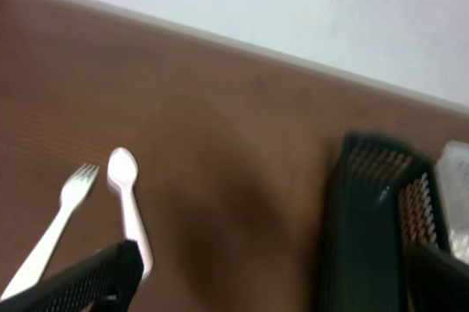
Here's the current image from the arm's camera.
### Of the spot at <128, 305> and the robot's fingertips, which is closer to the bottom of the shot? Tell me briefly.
The spot at <128, 305> is nearer the bottom of the shot than the robot's fingertips.

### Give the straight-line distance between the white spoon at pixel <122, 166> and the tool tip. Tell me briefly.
31.7cm in a straight line.

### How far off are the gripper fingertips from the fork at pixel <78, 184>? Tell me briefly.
About 32.3cm.

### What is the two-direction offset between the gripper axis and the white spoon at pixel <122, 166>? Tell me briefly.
You'd move 18.3cm left and 9.6cm down.

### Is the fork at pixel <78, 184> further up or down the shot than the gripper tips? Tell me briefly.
The fork at pixel <78, 184> is further up in the shot.

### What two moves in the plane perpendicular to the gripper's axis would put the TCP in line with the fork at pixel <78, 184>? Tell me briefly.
It's 22.3cm left and 10.4cm down in the gripper's frame.

